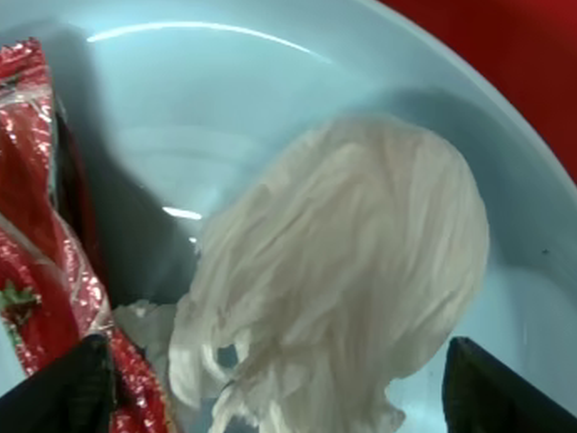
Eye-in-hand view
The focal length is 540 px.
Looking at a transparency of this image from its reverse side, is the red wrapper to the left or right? Right.
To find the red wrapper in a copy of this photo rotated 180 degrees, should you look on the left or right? Right.
